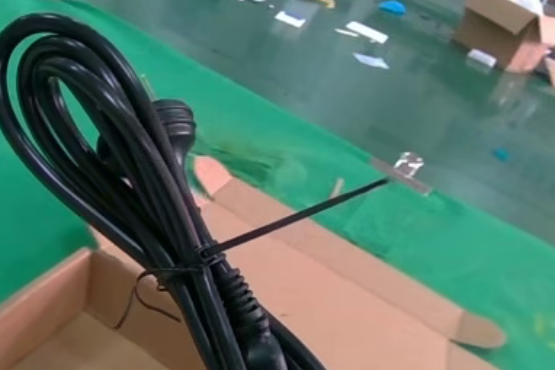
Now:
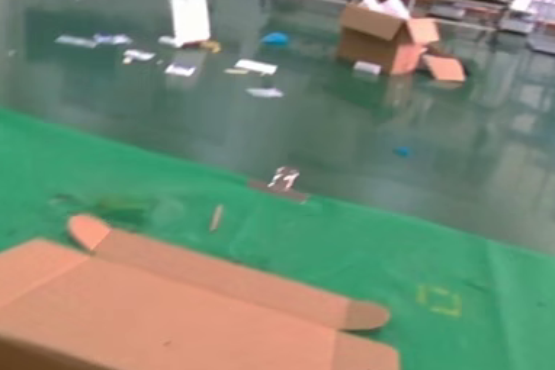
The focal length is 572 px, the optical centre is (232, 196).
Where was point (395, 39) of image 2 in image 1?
[521, 34]
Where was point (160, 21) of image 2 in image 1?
out of view
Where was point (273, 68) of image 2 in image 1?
[384, 38]
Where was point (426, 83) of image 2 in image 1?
[540, 87]
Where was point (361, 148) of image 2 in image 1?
[455, 140]
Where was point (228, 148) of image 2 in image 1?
[321, 110]
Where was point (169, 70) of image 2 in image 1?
[279, 17]
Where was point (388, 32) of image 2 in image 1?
[516, 25]
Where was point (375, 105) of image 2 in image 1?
[479, 98]
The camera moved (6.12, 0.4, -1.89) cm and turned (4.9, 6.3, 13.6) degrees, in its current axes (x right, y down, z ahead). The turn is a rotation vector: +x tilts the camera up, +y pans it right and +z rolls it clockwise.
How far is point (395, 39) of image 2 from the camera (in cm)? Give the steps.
Same point in image 1: (521, 34)
Lens distortion: small
Without the rotation = (521, 34) rotated by (-4.9, -6.3, -13.6) degrees = (404, 40)
Parallax in x = 404 − 395 = 9 px, too small to triangulate
Estimated depth ≈ 386.3 cm
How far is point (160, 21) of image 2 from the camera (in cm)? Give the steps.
Same point in image 1: out of view, so can't triangulate
Estimated depth ≈ 470.0 cm
